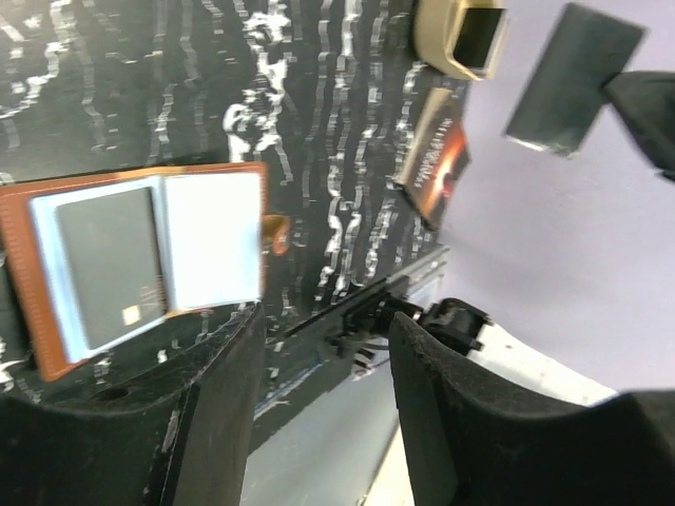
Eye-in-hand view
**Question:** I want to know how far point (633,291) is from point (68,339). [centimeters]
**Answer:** 77.5

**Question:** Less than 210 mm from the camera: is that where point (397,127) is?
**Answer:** no

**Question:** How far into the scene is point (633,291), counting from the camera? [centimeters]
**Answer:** 66.5

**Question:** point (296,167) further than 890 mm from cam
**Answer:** no

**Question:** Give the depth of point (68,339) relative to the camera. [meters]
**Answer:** 0.219

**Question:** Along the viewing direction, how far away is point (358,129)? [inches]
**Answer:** 16.9

